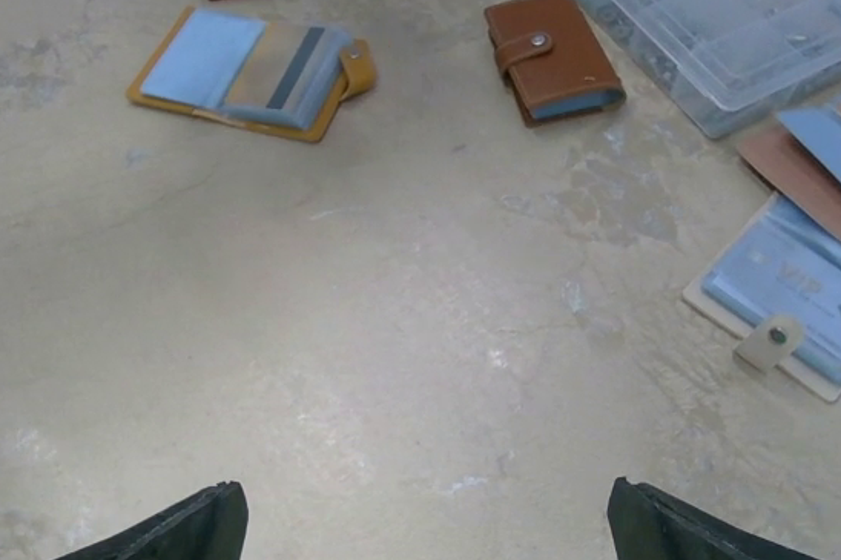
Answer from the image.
### How far is the brown card holder at [553, 65] from my fingertips?
A. 40.5 cm B. 72.1 cm
A

